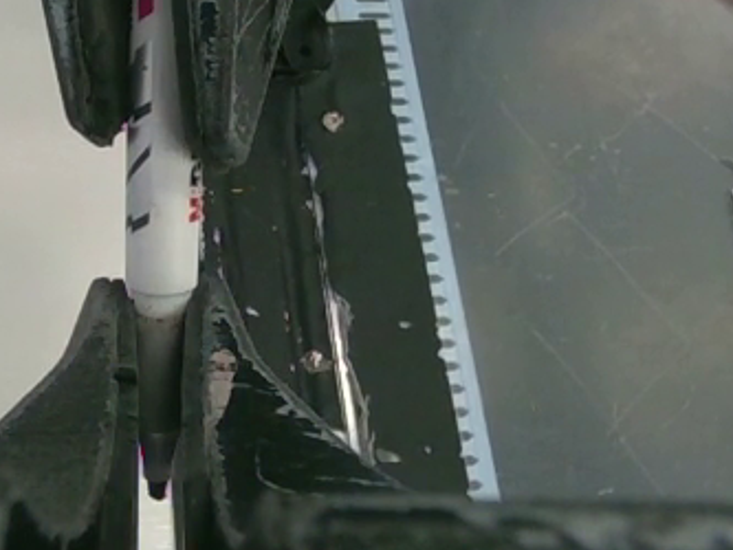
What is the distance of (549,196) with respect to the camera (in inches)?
20.67

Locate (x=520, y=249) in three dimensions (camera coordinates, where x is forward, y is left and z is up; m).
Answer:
(0.510, -0.076, 0.014)

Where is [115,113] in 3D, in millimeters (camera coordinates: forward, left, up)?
(115, 31, 20)

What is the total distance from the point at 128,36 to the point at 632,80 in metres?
0.493

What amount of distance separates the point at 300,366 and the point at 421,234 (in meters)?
0.095

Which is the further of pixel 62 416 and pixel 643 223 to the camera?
pixel 643 223

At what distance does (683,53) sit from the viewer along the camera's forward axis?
583 mm

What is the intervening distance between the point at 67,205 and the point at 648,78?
33.6 centimetres

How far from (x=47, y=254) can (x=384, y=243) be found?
166mm

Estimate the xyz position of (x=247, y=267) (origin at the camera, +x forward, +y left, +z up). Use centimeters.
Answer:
(46.2, 5.8, 0.4)

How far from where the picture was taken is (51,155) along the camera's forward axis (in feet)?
1.475

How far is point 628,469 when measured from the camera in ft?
1.607

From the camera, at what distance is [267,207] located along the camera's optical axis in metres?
0.474

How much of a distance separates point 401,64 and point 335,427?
7.90 inches

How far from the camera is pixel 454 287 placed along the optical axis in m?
0.491

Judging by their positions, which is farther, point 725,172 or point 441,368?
point 725,172

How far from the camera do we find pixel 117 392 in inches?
3.76

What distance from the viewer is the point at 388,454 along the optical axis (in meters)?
0.453

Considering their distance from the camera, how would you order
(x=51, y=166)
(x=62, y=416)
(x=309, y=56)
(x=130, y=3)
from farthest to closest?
(x=309, y=56) → (x=51, y=166) → (x=130, y=3) → (x=62, y=416)

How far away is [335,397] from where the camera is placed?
454 millimetres

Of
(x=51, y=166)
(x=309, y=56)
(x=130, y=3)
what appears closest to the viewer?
(x=130, y=3)

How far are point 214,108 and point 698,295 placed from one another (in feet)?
1.509

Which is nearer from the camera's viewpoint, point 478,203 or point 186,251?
point 186,251
